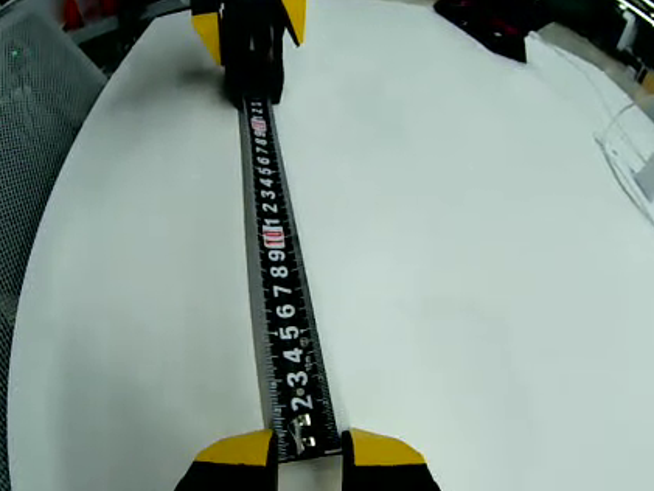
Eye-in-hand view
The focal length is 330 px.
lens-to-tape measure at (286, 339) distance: 14.0 cm
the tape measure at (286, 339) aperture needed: 2.6 cm
